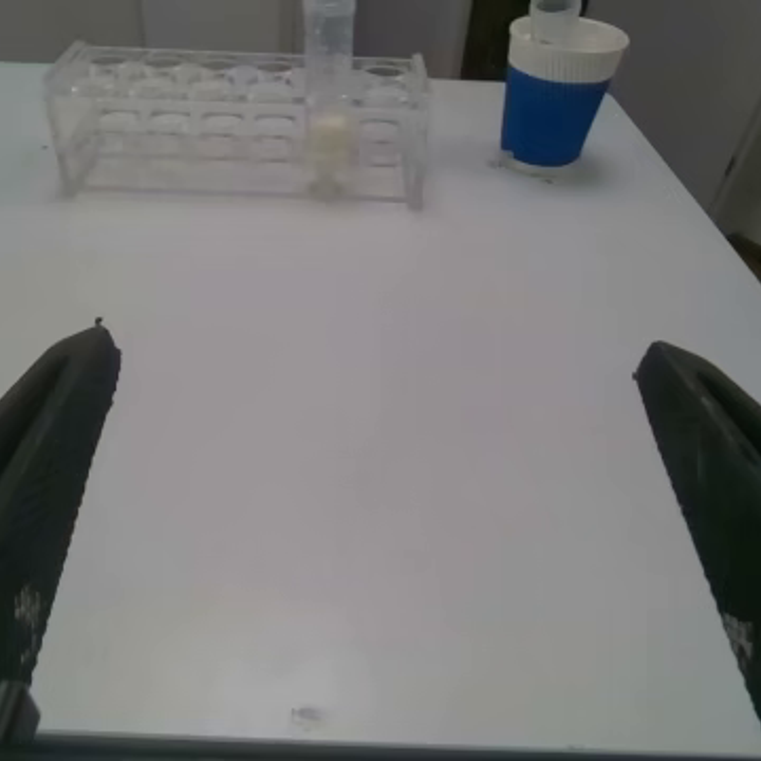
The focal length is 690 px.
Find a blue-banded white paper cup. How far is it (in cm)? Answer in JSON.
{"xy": [563, 70], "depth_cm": 44.2}
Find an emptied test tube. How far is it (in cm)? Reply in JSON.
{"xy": [322, 43], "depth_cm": 41.0}
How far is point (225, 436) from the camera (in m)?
0.302
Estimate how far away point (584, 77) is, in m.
0.445
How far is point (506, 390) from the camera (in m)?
0.330
